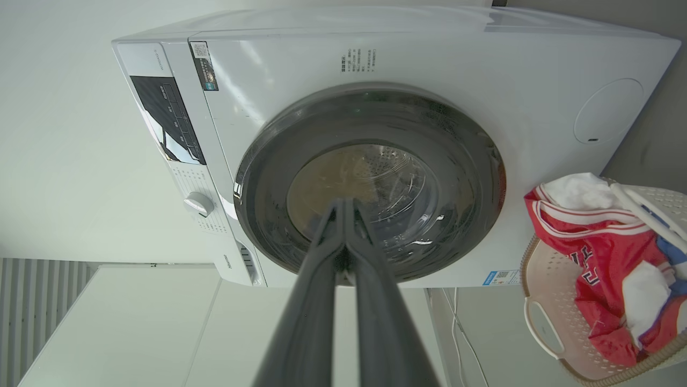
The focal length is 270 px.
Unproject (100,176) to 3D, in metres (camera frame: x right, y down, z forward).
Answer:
(-1.117, -0.060, 1.199)

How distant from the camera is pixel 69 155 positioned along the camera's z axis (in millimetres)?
1127

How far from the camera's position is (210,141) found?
0.446 metres

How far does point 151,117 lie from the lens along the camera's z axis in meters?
0.436

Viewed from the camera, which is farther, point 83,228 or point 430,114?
point 83,228

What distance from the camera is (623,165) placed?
46.5 centimetres

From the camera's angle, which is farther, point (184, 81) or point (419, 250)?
point (419, 250)

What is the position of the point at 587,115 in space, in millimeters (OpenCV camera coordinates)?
(395, -117, 412)

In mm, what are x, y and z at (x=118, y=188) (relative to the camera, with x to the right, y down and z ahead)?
(-1067, -1, 1244)

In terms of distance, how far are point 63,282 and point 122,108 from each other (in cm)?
155.8

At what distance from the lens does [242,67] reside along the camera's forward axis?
0.369 metres

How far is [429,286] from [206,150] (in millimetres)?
631

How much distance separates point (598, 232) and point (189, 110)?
2.324ft

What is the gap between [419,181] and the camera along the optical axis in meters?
0.540

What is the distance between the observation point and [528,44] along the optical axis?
349 millimetres

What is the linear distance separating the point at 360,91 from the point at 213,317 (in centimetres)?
145.2

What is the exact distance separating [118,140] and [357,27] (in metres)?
1.196

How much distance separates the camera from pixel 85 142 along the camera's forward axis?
1090 millimetres

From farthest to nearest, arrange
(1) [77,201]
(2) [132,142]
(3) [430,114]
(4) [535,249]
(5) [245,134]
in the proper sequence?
(1) [77,201], (2) [132,142], (4) [535,249], (5) [245,134], (3) [430,114]

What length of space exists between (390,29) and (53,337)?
2.003 m

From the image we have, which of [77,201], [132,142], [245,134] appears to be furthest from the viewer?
[77,201]

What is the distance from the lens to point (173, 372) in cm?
114.9

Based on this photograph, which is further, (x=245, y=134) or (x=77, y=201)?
(x=77, y=201)
